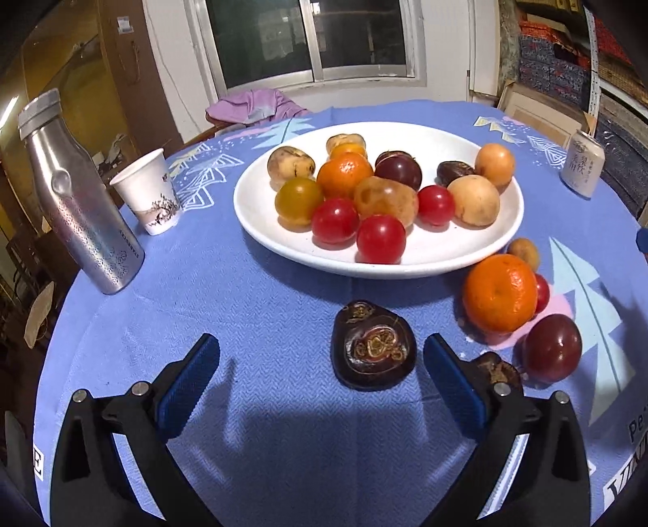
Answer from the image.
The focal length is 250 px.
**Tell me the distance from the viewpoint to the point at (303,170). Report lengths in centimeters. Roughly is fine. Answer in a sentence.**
The distance between the lens and the point at (303,170) is 21 centimeters.

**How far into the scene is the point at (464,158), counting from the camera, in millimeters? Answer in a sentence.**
The distance between the lens and the point at (464,158) is 219 millimeters.

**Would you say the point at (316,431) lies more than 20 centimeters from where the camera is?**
no

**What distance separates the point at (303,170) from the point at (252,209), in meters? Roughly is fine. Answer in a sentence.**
The distance of the point at (303,170) from the point at (252,209) is about 0.06 meters.

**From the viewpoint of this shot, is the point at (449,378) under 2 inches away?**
no

